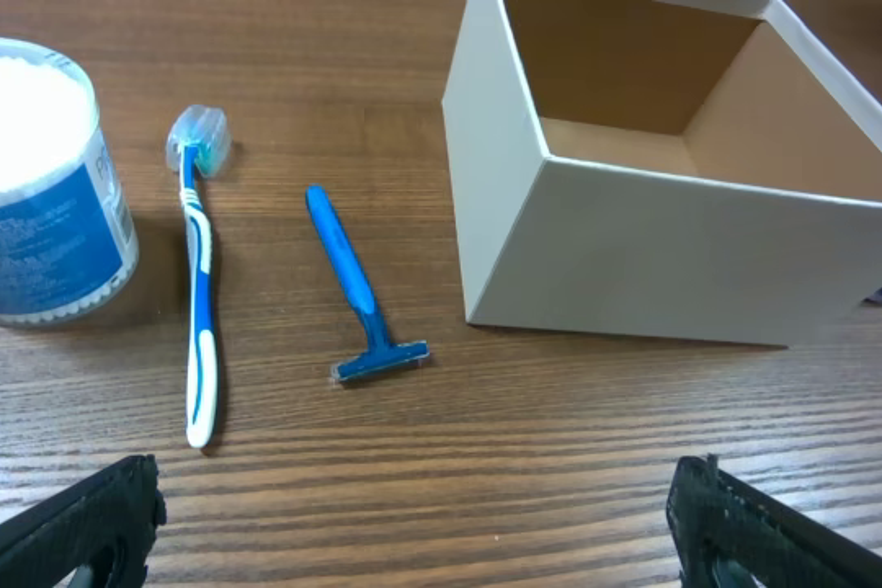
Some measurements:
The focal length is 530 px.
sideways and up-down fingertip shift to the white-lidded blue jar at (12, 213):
13.3 cm to the left, 2.1 cm up.
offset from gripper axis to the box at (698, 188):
10.6 cm to the right, 2.1 cm up.
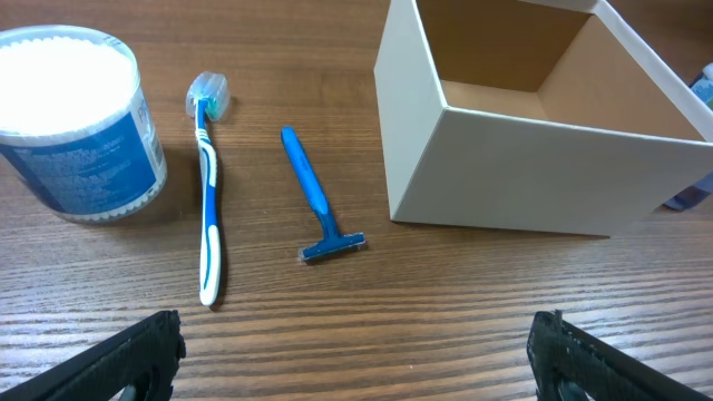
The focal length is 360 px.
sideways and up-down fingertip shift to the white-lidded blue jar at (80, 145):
13.3 cm to the left, 2.1 cm up.
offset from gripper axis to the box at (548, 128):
10.6 cm to the right, 2.1 cm up.
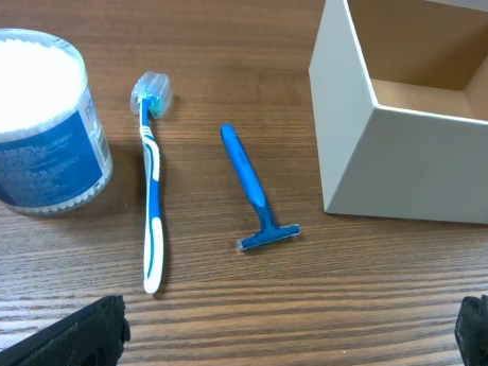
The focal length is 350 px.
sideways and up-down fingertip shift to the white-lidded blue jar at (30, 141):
13.4 cm to the left, 1.9 cm up.
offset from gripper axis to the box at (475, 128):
10.8 cm to the right, 1.6 cm up.
